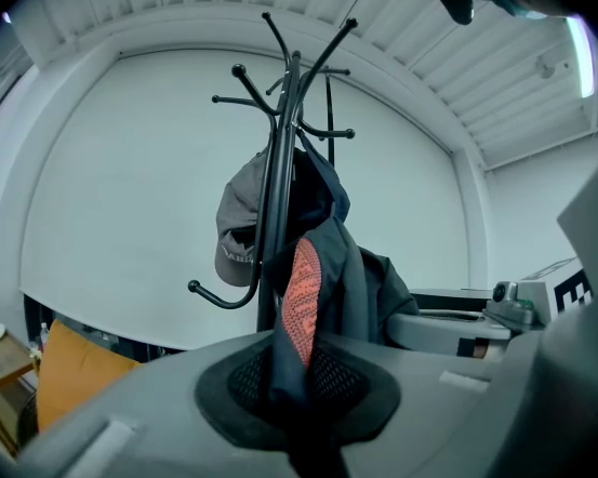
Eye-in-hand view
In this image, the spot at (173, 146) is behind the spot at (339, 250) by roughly 43.9 cm.
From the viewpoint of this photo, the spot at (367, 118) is 98.6 cm away.
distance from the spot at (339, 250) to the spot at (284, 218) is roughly 13.4 cm
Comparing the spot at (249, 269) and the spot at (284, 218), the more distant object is the spot at (249, 269).
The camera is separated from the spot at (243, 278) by 30.5 cm.
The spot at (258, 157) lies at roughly 29.2 cm from the camera.
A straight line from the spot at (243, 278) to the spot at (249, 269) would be 3.3 cm long.
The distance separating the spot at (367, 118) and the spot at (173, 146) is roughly 120.0 cm.
